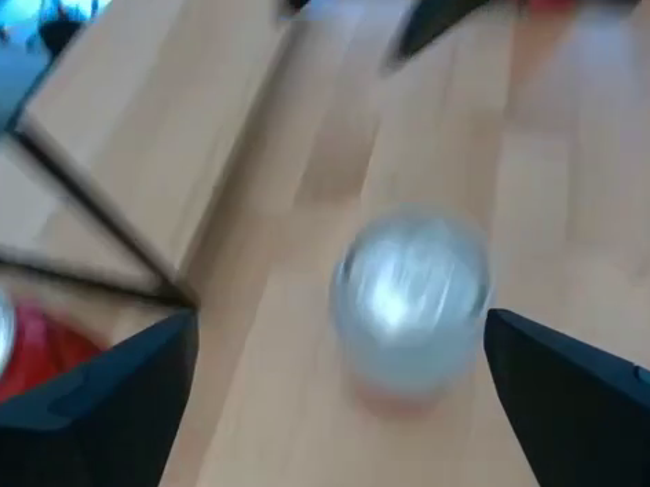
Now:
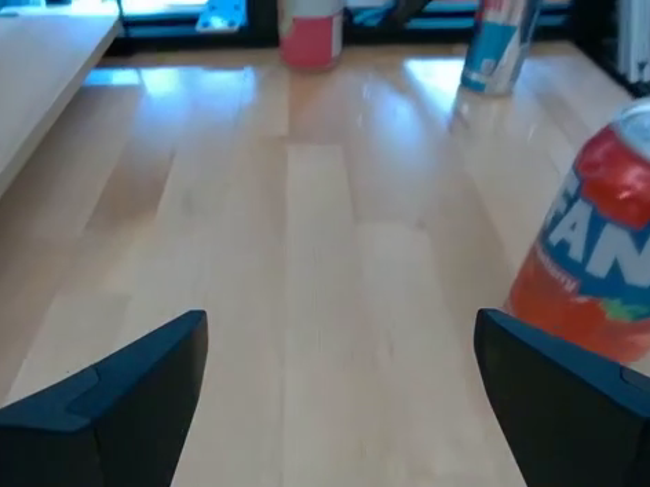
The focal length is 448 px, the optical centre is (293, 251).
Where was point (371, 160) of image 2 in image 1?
[603, 159]
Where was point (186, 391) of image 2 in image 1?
on the gripper
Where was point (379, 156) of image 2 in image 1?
[615, 154]
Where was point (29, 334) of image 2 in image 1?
[252, 307]
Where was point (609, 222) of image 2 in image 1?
out of view
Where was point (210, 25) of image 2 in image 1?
out of view
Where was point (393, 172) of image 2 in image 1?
[628, 181]
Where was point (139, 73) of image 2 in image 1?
[343, 3]
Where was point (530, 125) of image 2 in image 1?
out of view
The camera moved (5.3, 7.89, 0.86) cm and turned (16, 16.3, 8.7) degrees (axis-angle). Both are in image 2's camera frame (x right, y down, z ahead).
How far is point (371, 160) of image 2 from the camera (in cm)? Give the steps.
Match in image 1: (603, 159)
Lens distortion: small
With the camera's turn undone = (603, 159) rotated by (-16, -16.3, -8.7) degrees = (431, 259)
Parallax in y = 259 − 160 = 99 px
Pixels from centre = 259 − 251 = 8 px
Depth = (focal length × move down − pixels from centre × move ahead) / parallax = (448 × 7.89 − 8 × 0.86) / 99 = (3534.72 − 6.88) / 99 = 3527.84 / 99 = 35.6 cm
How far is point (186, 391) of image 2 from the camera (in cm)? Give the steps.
Match in image 1: it moves with the camera, so can't triangulate
Depth by eye ≈ 9.1 cm
